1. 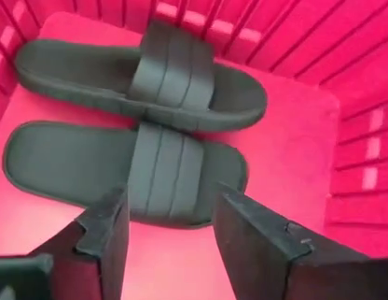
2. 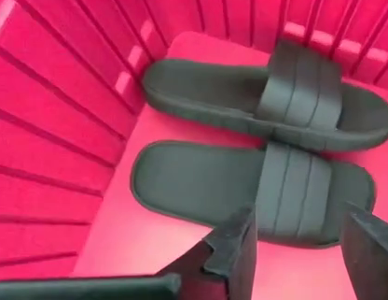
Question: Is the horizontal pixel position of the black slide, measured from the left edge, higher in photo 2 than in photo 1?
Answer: yes

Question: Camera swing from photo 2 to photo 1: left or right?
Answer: right

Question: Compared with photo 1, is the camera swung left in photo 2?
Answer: yes

